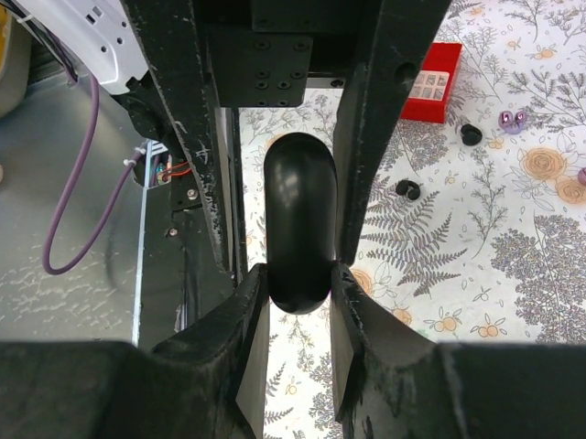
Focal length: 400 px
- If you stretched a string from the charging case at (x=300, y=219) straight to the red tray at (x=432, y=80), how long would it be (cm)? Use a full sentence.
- As the crow flies, the charging case to the red tray is 43.9 cm.
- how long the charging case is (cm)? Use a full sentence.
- The longest visible dimension of the charging case is 6.2 cm.
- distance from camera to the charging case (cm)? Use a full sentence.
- Along the camera's viewing axis, the charging case is 12.6 cm out.
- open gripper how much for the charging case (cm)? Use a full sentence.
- The real width of the charging case is roughly 2.3 cm.
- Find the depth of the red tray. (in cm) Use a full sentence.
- The camera is separated from the red tray by 49.3 cm.
